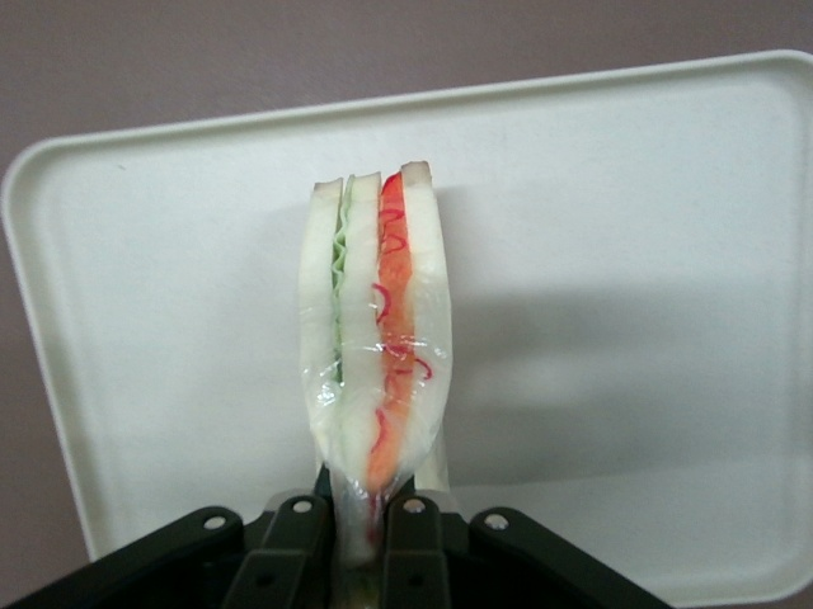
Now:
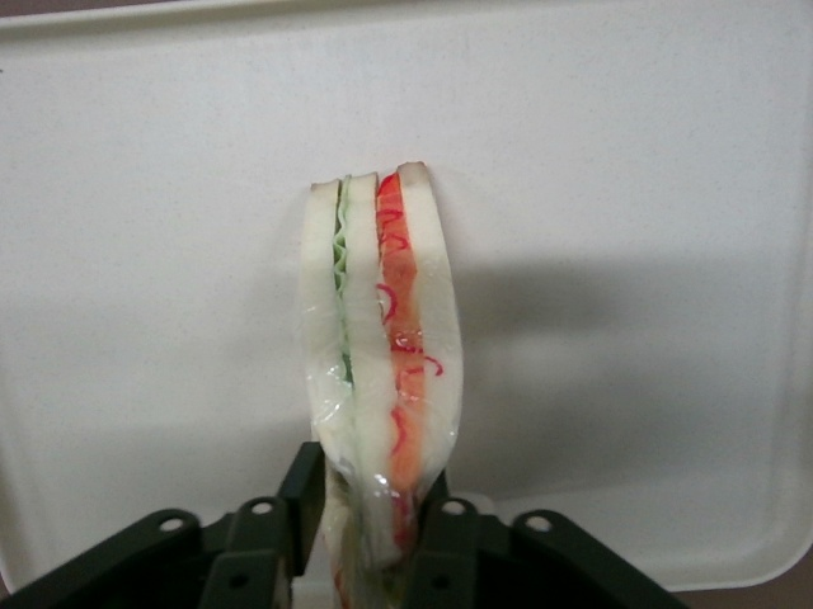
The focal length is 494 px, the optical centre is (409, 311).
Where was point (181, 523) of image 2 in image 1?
on the gripper
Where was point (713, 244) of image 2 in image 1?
[717, 272]
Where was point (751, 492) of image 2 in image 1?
[767, 507]
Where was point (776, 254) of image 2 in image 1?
[777, 280]
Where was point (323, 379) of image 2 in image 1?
moved
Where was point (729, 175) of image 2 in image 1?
[729, 210]
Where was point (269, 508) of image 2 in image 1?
on the gripper
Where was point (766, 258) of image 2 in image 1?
[767, 284]
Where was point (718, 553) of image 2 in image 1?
[738, 568]
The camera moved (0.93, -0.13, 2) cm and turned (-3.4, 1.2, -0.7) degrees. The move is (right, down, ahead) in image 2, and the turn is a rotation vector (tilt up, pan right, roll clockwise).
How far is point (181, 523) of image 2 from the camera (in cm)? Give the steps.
In image 1: it moves with the camera, so can't triangulate
Depth by eye ≈ 10.9 cm
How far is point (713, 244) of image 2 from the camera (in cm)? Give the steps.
In image 1: (717, 272)
Lens distortion: small
With the camera's turn undone = (717, 272) rotated by (3.4, -1.2, 0.7) degrees = (705, 247)
Shift in x = 705 − 713 = -8 px, too small to triangulate
Depth by eye ≈ 20.1 cm
